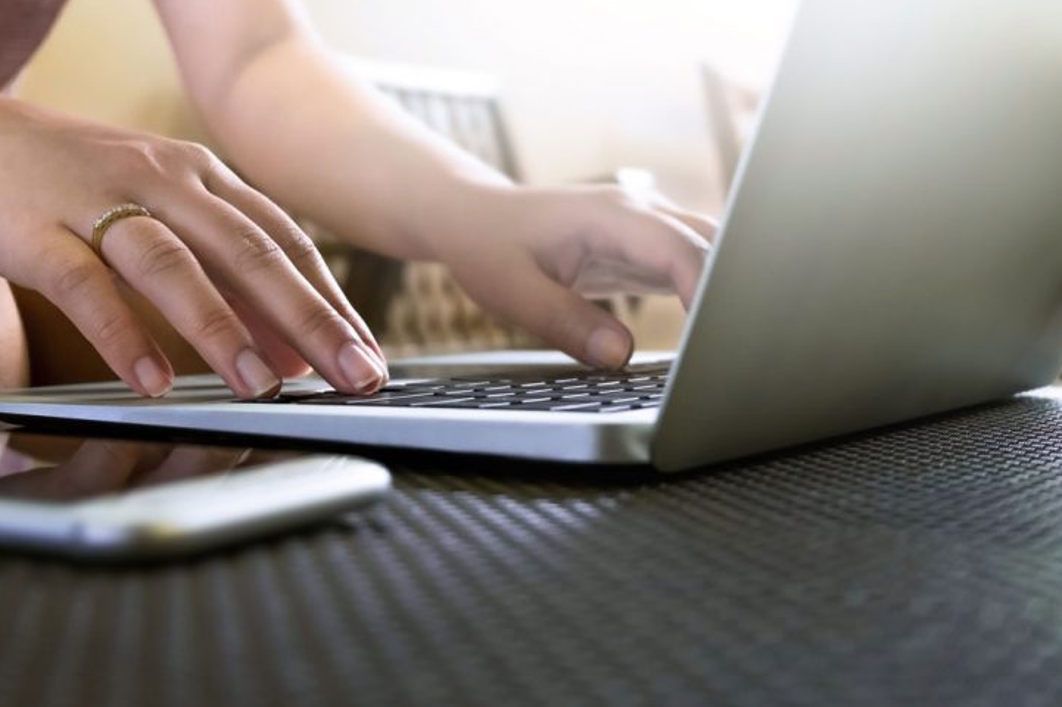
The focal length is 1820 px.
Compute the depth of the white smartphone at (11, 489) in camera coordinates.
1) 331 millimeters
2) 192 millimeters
1
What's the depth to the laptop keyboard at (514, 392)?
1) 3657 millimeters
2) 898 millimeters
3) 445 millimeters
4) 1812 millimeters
3
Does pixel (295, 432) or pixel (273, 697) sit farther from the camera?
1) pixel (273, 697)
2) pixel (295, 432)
2
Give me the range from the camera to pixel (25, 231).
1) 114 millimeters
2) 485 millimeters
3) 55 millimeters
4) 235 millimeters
2
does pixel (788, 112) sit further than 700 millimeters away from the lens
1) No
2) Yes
1
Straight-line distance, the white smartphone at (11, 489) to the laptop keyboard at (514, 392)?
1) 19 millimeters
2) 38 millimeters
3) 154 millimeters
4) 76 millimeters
3
